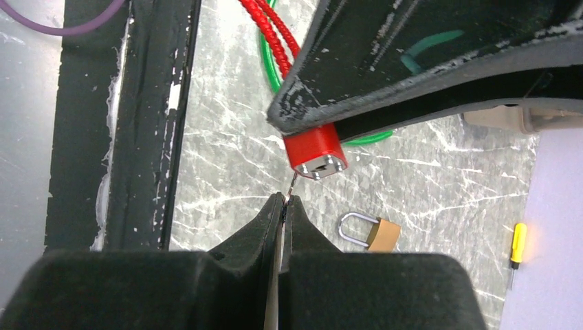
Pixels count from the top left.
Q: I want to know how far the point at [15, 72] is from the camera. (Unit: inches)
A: Approximately 11.5 inches
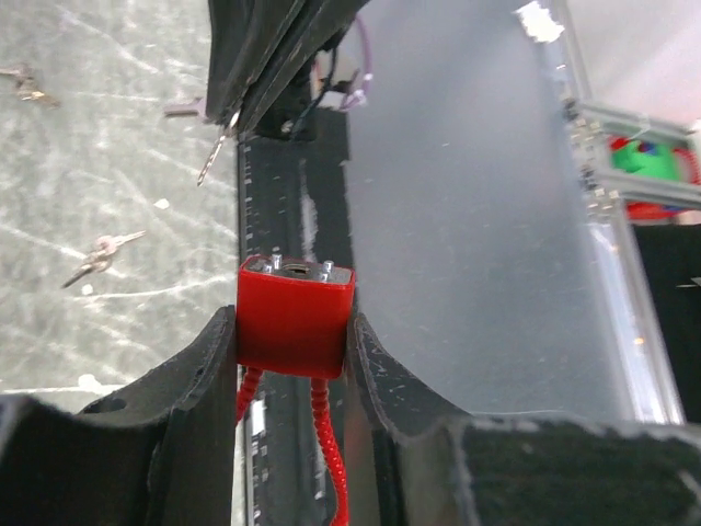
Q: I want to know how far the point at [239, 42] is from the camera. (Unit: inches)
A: Approximately 5.7 inches
